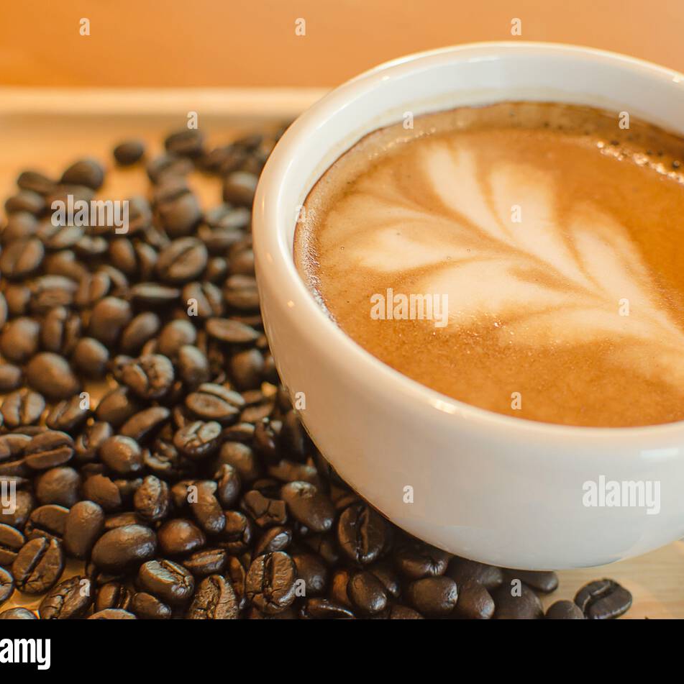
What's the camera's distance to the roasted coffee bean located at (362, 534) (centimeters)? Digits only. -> 24.7
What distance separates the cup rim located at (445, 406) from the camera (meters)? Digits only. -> 0.204
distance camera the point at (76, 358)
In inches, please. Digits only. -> 10.9
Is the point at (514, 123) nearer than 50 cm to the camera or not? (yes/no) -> yes
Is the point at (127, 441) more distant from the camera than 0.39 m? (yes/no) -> no
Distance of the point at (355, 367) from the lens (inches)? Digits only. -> 8.2
